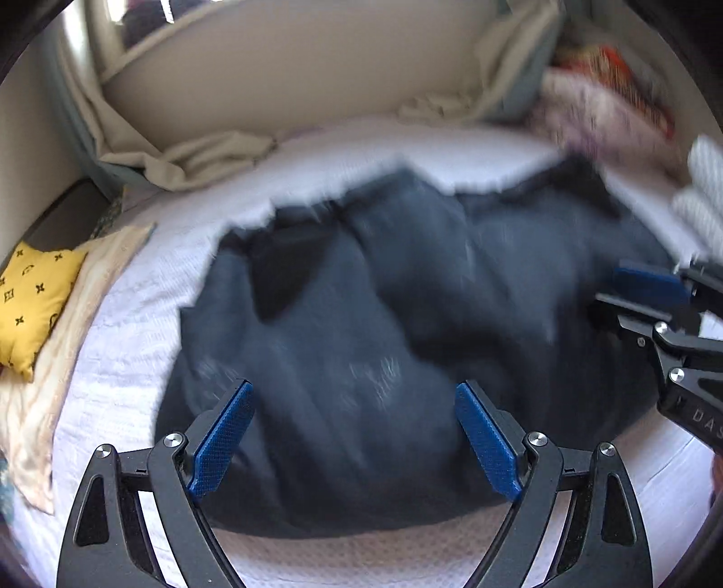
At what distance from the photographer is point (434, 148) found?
0.50m

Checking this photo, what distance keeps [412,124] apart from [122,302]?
79.9cm

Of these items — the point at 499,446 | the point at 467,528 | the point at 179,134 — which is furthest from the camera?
the point at 179,134

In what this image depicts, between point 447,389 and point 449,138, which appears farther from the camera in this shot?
point 449,138

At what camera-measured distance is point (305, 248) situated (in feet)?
0.81

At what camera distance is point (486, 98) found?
1.697 ft

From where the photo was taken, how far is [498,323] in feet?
0.54

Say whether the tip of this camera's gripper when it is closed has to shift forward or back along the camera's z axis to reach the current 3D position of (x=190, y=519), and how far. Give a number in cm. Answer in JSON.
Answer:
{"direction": "back", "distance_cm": 9.1}

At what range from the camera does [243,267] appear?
0.827 feet

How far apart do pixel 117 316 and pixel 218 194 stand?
336 millimetres

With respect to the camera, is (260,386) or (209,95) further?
(209,95)

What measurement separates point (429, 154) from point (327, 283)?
42.2 cm

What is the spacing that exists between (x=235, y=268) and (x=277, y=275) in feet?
0.16

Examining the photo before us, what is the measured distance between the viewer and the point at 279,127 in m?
0.71

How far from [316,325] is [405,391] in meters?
0.08

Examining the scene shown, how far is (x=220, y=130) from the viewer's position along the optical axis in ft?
2.18

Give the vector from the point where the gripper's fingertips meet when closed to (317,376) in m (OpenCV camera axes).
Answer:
(-0.023, 0.011, 0.046)

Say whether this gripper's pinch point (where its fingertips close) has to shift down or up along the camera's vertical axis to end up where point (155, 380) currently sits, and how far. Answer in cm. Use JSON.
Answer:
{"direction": "down", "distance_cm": 5.6}

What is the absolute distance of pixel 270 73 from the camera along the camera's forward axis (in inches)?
22.25

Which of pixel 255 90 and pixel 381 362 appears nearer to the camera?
pixel 381 362

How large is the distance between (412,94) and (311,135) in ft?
1.17

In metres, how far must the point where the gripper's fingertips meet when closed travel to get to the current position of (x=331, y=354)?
0.06

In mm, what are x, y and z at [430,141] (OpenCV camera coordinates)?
(174, -371, 527)

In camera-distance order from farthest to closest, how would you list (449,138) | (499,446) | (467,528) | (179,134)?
1. (179,134)
2. (449,138)
3. (467,528)
4. (499,446)

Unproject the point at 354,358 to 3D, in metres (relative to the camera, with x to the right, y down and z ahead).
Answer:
(0.001, 0.034, 0.181)

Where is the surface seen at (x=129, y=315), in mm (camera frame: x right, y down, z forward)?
(-372, 15, 354)

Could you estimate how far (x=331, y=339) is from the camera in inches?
7.60
